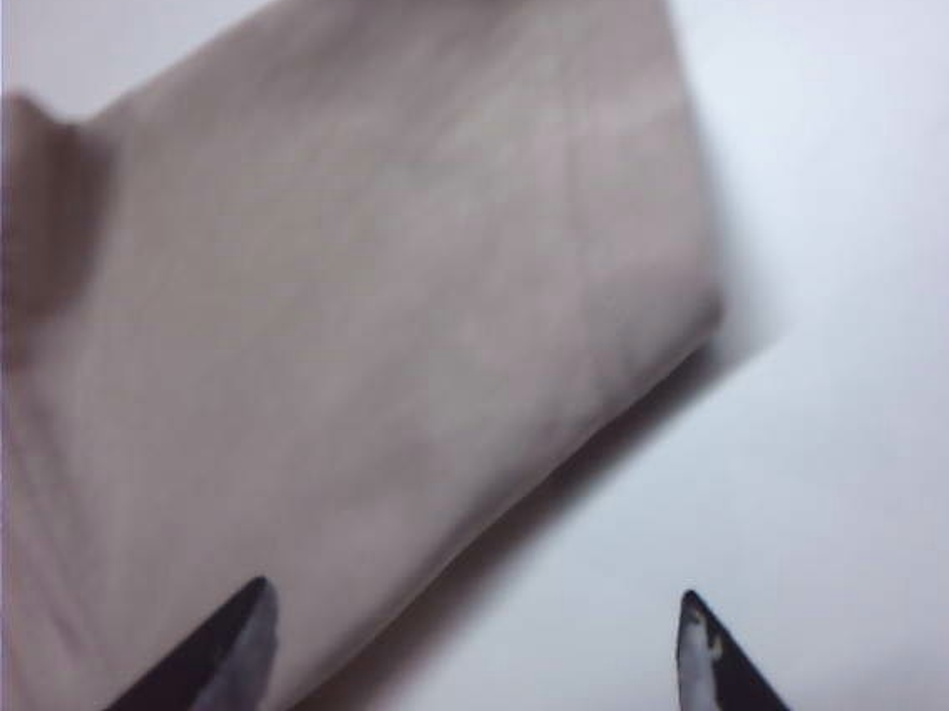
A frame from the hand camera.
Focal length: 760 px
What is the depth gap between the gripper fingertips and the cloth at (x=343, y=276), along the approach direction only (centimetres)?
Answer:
10.5 cm
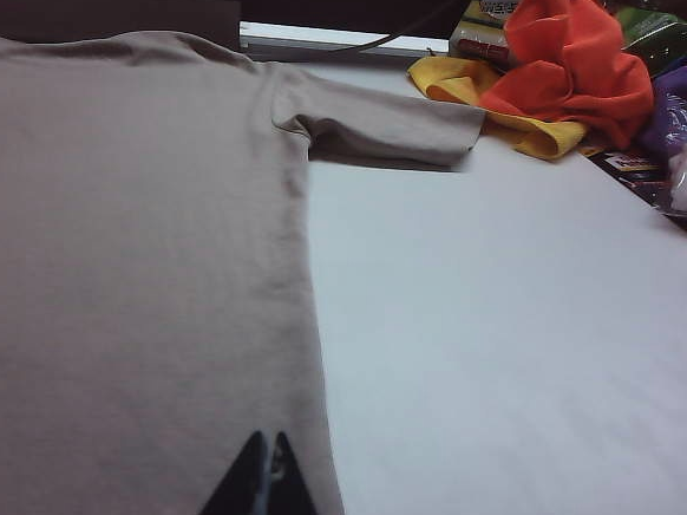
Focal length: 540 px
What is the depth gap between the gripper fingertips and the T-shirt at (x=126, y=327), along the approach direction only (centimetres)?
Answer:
15.6 cm
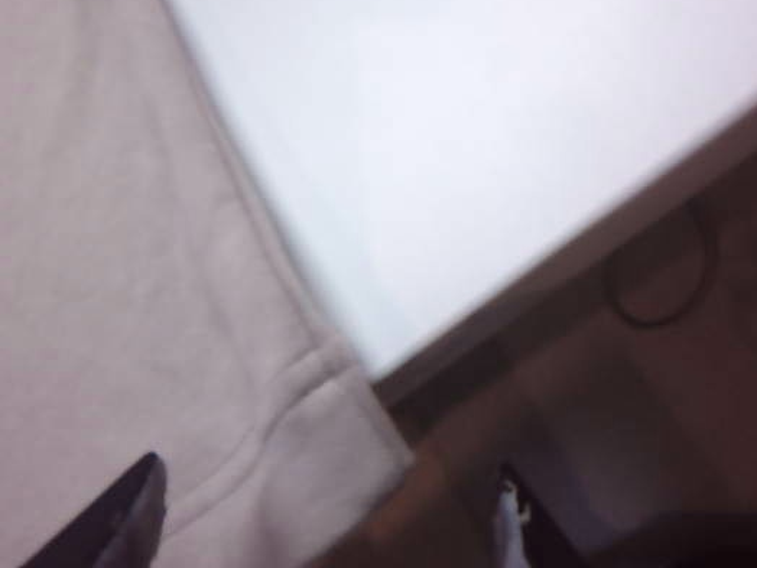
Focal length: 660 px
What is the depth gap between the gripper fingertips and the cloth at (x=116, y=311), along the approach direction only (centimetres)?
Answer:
5.7 cm
